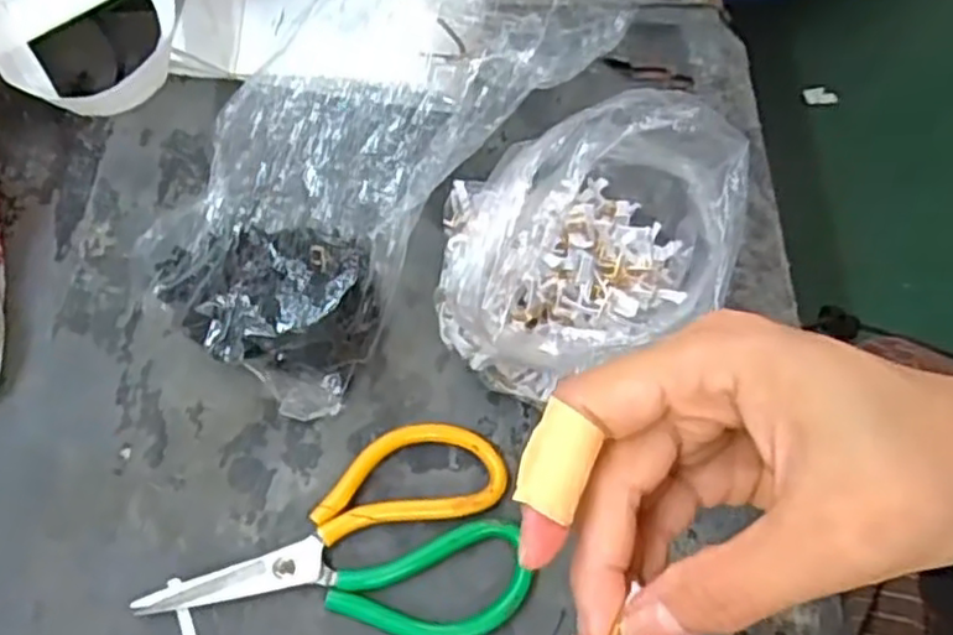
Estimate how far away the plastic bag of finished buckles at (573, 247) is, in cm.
41.1
